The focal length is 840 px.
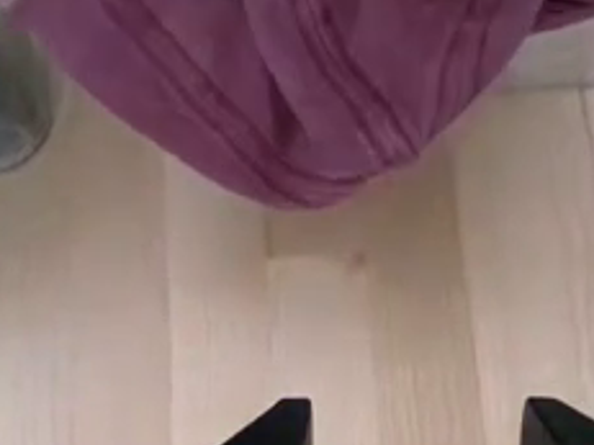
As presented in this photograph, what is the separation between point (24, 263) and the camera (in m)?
0.416

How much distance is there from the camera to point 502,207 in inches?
15.85

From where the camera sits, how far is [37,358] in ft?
1.307

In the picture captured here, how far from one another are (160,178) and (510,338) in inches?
7.42

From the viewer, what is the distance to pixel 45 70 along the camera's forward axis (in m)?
0.442

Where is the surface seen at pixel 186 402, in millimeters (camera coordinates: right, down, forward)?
(-51, 84, 385)

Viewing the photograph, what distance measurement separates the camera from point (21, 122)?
41.1 cm

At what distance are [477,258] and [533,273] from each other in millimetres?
28

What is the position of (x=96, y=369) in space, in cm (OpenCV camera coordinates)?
(-9.4, 7.0, 39.4)

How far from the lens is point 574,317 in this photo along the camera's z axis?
1.249 ft

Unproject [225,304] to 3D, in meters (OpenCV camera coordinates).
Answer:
(-0.034, 0.040, 0.399)

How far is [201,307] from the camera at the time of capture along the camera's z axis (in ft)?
1.310

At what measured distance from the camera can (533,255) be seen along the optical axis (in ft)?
1.289

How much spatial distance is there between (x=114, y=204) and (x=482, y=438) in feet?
0.693

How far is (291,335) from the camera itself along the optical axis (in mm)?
390

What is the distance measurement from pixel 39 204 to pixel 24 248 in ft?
0.078
